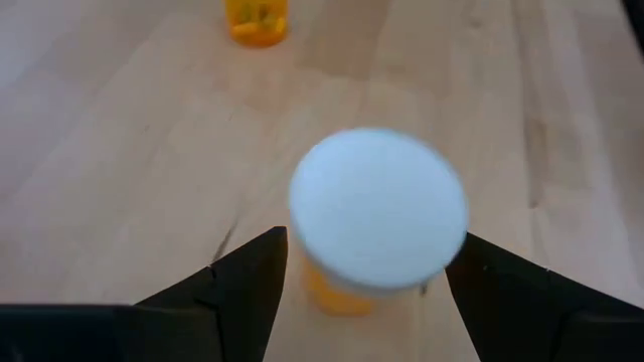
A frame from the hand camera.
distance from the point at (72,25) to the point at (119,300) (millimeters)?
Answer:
~181 millimeters
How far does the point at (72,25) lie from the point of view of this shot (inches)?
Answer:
Estimated at 7.9 inches.
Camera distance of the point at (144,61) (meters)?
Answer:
Its depth is about 0.190 meters.
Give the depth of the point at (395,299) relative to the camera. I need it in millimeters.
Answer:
132 millimeters.
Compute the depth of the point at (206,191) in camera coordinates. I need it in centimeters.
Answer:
Somewhere near 15.0 centimeters.
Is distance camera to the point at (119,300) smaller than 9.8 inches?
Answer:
Yes
